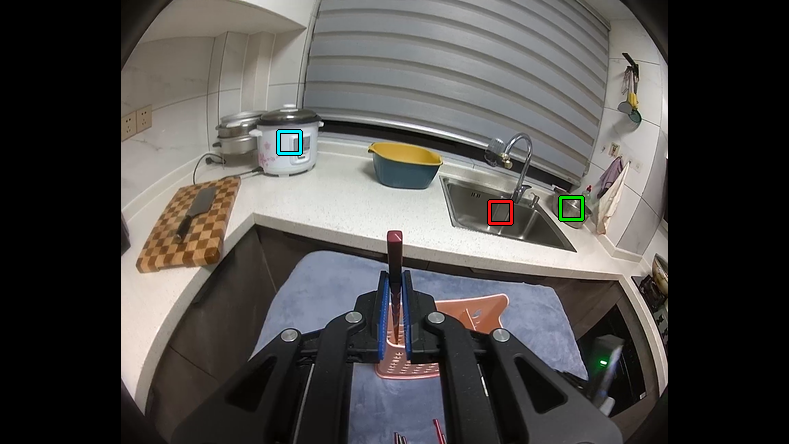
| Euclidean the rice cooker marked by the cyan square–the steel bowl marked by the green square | 1258 millimeters |
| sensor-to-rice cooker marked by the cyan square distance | 606 millimeters |
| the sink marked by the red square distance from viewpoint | 960 millimeters |
